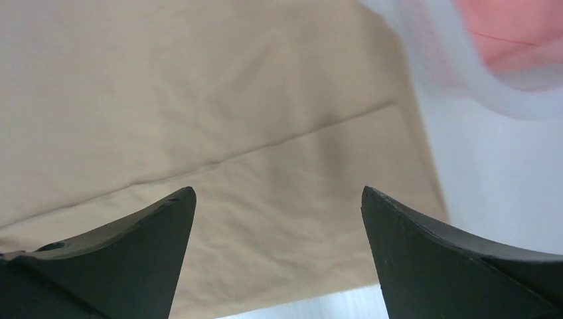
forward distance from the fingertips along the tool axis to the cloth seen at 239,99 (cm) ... 12.5
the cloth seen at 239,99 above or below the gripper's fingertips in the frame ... above
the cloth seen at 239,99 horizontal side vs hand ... left
